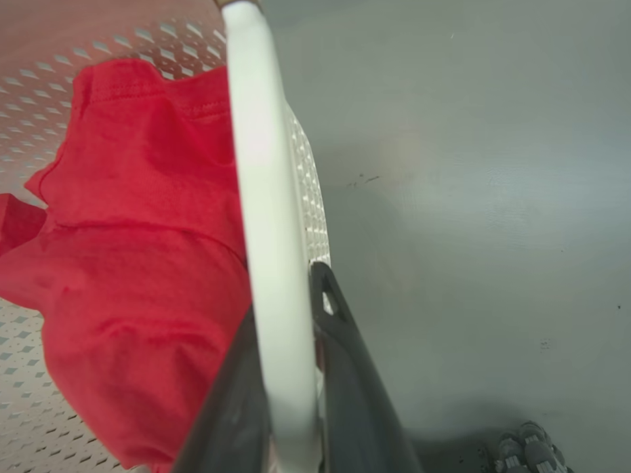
Seen from the camera, the point at (476,232) lies at a depth of 33.3cm.
Of the point at (567,353) and the red garment located at (150,265), the shallower in depth is the red garment located at (150,265).
The point at (411,59) sits 34.6cm from the camera.
The red garment located at (150,265) lies at a distance from the point at (549,148) of about 35.7cm.
The distance from the camera to the point at (554,328) is 30.5cm.
The distance from the camera to the point at (549,148) comes out to 32.2cm.
The segment joining the point at (554,328) and the point at (411,59) has a length of 29.3cm.
